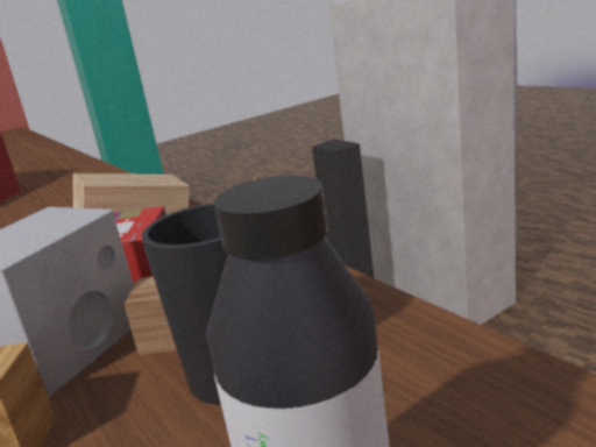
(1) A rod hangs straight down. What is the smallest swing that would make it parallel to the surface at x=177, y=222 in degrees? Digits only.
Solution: 2
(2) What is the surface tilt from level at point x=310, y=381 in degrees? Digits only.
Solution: 90
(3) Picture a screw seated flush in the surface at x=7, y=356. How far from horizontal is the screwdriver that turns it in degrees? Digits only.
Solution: 89
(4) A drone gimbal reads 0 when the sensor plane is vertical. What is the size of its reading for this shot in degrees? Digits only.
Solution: 21
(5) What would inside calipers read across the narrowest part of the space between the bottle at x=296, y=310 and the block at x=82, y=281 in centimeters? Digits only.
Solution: 15
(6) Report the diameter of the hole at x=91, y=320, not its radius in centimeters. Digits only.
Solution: 3
